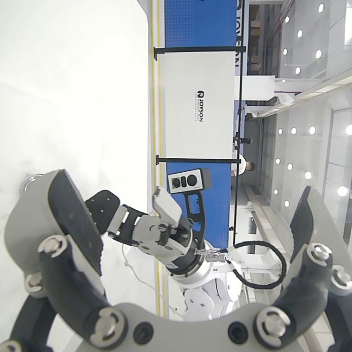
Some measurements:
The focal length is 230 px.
Work out how far the spot at (x=158, y=141) is from the camera's viewpoint. Use m. Digits only. Answer: 3.27
how far between the spot at (x=15, y=168) and the spot at (x=210, y=160)
Use m. Digits only. Answer: 2.99
What depth would a depth sensor at the camera report for the white panel at (x=201, y=105) (m)? Digits only. Answer: 2.99
Estimate how far from the lens the spot at (x=4, y=80) is. Use m. Digits only. Answer: 0.21
What's the distance to the spot at (x=224, y=200) from the camera position (m)? Digits only. Answer: 3.21
